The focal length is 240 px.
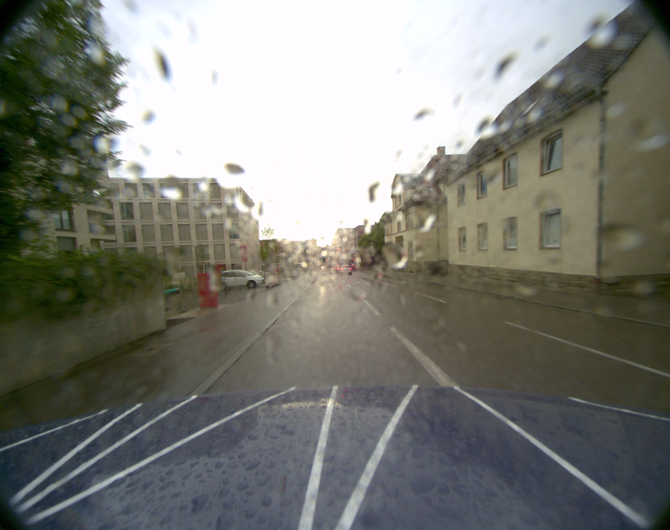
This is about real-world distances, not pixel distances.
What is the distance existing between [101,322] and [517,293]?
13373 millimetres

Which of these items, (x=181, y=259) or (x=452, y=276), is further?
(x=181, y=259)

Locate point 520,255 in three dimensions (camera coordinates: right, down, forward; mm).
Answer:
(8793, -566, 11228)

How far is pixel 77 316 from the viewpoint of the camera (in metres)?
3.80

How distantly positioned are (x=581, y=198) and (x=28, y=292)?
14.3 metres

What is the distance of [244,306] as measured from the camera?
10.1 meters

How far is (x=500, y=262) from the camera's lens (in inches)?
497

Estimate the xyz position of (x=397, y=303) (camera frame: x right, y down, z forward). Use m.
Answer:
(2.48, 1.45, 9.54)

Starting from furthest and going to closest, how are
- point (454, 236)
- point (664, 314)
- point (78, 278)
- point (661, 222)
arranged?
point (454, 236) → point (661, 222) → point (664, 314) → point (78, 278)

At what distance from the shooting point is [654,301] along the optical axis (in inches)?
290

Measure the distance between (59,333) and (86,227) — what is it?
28878 mm

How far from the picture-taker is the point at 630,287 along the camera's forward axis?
784 cm

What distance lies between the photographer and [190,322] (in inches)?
293

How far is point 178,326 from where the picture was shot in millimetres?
6937

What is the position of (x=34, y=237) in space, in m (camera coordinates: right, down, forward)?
(-5.90, -0.58, 4.60)

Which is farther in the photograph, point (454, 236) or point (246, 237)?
point (246, 237)

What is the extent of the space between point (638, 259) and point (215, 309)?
48.5ft

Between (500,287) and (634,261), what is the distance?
465cm

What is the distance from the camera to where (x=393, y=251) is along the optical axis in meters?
32.8

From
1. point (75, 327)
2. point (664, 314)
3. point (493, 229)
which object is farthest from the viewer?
point (493, 229)

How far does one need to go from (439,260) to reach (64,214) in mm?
25580

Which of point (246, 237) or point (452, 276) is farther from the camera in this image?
point (246, 237)

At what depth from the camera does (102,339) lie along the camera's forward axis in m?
4.27
